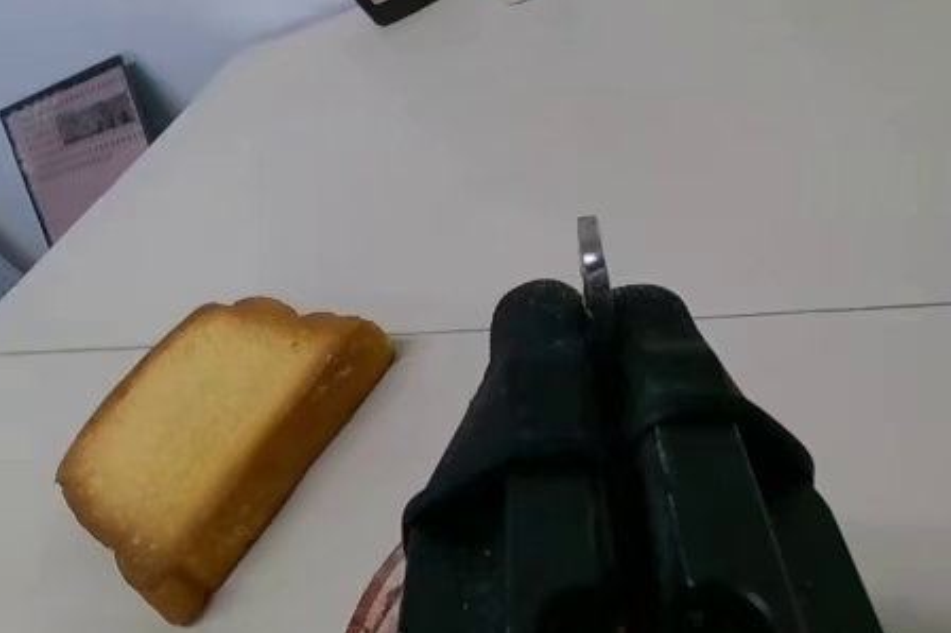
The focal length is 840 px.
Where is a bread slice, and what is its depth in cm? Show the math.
Pixel: (192, 455)
Edge pixels: (115, 556), (299, 314)
Apparent size = sqrt((299 - 115)^2 + (556 - 314)^2) = 304 px
Actual size: about 10.2 cm
Distance = focal length * actual size / apparent size = 840 * 10.2 / 304 = 28.2 cm
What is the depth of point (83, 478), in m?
0.320
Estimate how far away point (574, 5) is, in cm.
47.1
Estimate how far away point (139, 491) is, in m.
0.293
